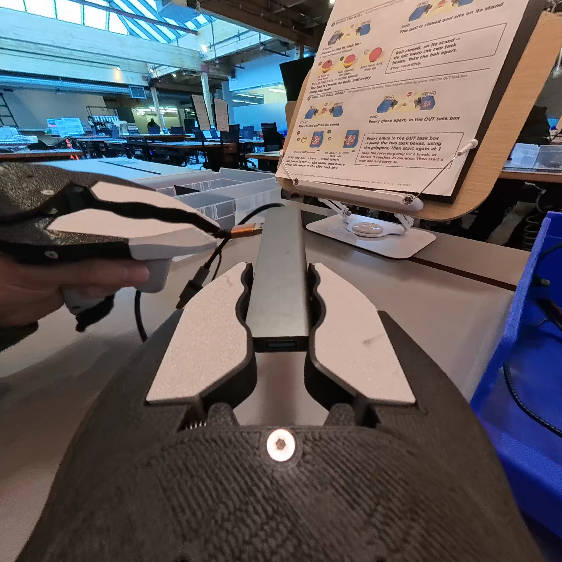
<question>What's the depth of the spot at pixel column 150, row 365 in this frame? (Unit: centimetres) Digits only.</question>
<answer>7.1</answer>
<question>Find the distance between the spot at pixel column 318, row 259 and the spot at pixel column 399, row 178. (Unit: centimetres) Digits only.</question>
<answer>16.1</answer>
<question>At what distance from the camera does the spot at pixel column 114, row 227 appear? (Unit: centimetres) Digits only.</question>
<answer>14.5</answer>
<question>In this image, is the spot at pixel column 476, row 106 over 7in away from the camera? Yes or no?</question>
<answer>Yes.</answer>
